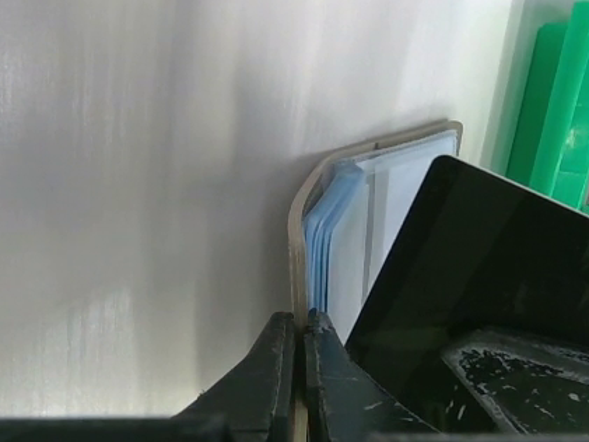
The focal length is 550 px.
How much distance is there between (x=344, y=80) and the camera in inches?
7.44

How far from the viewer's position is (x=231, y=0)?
14.8cm

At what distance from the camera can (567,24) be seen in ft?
0.927

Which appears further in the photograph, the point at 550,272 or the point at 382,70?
the point at 382,70

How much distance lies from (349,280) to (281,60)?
85 mm

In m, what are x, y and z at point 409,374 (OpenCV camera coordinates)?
(0.029, 0.038, 0.134)

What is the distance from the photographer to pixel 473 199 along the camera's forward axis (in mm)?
123

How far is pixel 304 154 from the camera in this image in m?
0.185

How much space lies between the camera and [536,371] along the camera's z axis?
0.388 ft

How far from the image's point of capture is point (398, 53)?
20.6 cm

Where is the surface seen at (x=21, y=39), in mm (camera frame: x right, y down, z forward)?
(-56, -37, 114)

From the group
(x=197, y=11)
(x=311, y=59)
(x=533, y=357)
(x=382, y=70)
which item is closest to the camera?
(x=533, y=357)

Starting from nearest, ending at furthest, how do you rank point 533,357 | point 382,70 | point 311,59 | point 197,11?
1. point 533,357
2. point 197,11
3. point 311,59
4. point 382,70

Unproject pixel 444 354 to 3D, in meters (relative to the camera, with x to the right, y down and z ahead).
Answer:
(0.036, 0.032, 0.129)

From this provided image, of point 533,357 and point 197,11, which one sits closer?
point 533,357

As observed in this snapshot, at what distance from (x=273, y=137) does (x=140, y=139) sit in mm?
47

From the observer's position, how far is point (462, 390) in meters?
0.123

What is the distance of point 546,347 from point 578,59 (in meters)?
0.188

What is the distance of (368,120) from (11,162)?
12.5cm

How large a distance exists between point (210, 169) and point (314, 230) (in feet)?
0.118

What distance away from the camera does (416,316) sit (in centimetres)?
13.1

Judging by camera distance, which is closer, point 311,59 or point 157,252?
point 157,252
